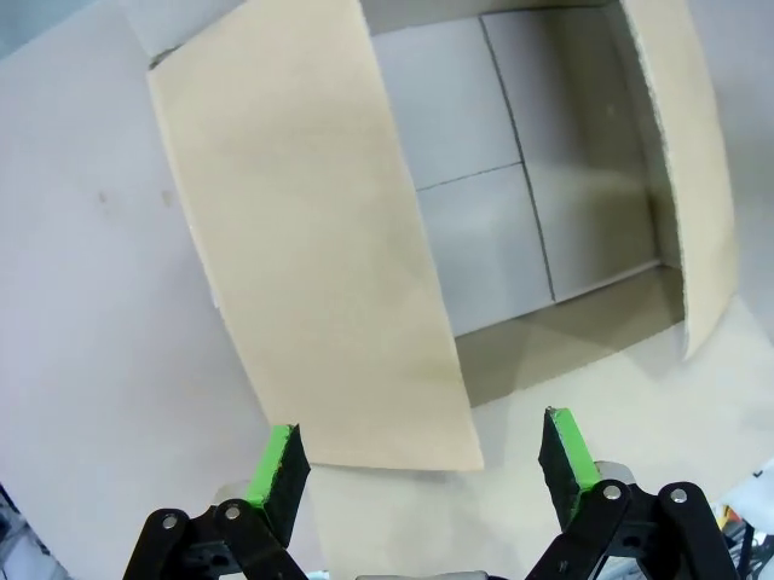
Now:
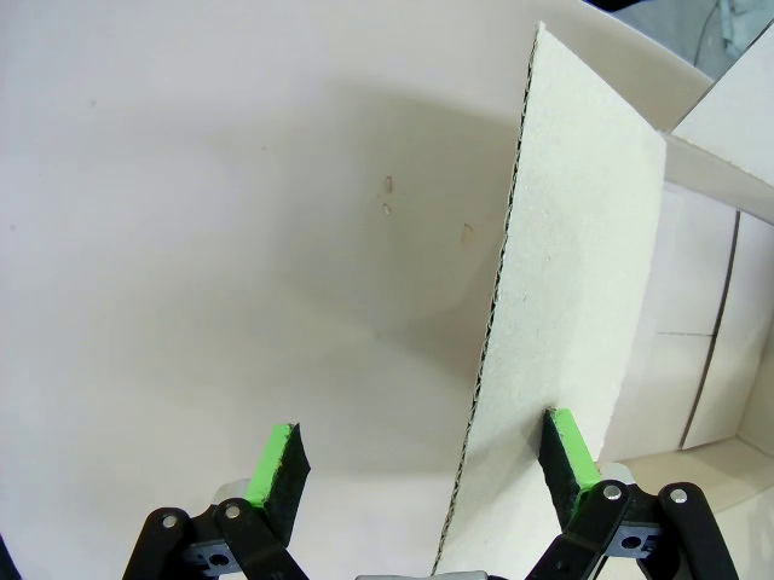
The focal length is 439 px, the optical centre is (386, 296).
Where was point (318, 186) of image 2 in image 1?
[69, 222]
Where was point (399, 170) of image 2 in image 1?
[105, 184]
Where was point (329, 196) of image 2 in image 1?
[77, 225]
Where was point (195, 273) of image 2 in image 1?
[40, 309]
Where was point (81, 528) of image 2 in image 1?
[74, 514]
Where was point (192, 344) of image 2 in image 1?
[58, 354]
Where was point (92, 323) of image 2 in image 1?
[12, 364]
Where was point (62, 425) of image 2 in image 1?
[29, 440]
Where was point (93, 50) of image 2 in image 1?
out of view
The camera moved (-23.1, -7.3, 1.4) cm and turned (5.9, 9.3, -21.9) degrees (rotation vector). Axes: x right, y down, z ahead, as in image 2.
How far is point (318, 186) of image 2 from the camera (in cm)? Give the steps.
In image 1: (69, 222)
Lens distortion: too large to triangulate
Depth ≈ 24.5 cm
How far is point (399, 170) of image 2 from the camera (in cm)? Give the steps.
In image 1: (105, 184)
Lens distortion: too large to triangulate
Depth ≈ 25.2 cm
